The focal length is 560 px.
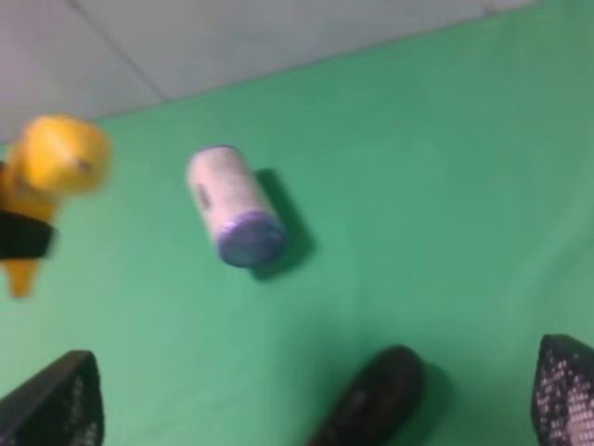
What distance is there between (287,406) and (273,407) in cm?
1.2

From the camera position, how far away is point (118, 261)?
0.584 m

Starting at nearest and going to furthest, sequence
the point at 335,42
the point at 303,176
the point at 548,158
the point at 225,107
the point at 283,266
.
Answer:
the point at 548,158 → the point at 283,266 → the point at 303,176 → the point at 335,42 → the point at 225,107

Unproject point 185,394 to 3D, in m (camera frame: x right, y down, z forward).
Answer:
(-0.093, 0.140, 0.467)

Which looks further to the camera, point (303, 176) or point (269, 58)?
point (269, 58)

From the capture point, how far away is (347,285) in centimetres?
45.6

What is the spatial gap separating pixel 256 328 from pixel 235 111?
0.873ft

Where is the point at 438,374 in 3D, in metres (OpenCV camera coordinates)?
(0.096, 0.103, 0.389)

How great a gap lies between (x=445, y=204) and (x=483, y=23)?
0.201m

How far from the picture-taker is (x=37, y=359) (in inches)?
21.97

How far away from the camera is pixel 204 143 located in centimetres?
62.2

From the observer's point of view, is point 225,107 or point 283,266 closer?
point 283,266

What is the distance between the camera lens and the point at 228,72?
0.635 m

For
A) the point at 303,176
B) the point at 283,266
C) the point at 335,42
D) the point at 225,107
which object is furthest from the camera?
the point at 225,107

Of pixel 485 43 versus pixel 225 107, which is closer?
pixel 485 43

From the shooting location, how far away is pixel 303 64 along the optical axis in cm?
61.6

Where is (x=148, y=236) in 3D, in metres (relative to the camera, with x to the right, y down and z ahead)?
(-0.154, 0.013, 0.584)

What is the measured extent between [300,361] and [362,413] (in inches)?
3.77

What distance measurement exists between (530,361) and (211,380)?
244mm

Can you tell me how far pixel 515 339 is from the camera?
380mm

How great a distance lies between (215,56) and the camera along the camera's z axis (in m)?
0.616

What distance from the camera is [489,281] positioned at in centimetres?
40.9

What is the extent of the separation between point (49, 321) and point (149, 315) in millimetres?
125
